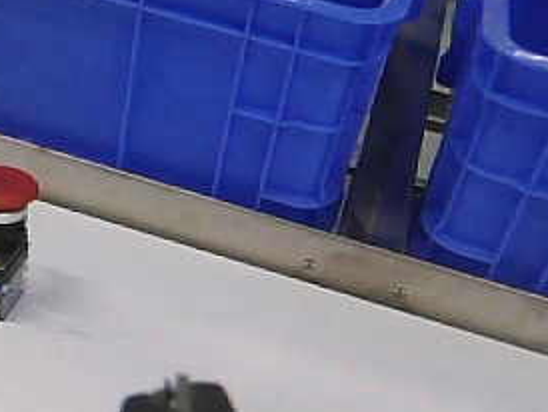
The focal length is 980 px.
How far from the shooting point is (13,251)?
512 millimetres

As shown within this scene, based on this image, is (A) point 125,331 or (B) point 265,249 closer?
(A) point 125,331

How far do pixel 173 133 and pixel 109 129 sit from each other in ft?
0.140

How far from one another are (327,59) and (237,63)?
0.172 ft

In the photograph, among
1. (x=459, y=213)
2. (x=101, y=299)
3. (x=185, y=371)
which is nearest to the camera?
(x=185, y=371)

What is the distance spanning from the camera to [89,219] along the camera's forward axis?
0.631 m

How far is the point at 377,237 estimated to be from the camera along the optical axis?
2.057ft

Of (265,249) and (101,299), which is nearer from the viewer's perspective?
(101,299)

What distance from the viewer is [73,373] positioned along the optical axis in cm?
50.1

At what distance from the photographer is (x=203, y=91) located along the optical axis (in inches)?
23.02

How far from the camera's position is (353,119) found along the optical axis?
59.7cm

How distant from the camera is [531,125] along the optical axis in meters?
0.557

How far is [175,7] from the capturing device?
1.821 feet

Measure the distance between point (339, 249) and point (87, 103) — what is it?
18.1cm

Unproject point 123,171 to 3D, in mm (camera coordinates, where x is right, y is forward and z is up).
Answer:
(-96, 624, 22)

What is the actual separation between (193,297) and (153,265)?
37 millimetres

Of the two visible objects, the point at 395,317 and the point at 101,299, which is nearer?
the point at 101,299

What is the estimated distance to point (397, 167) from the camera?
69.7 centimetres

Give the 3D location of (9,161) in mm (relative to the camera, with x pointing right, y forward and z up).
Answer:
(-174, 633, 30)

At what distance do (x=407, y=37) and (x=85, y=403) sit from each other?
1.603 feet

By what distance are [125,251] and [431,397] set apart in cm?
20.0

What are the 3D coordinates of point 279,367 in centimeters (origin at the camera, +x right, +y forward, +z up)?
(0.2, 54.6, -8.8)

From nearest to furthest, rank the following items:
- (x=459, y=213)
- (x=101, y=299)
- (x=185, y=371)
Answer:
(x=185, y=371)
(x=101, y=299)
(x=459, y=213)
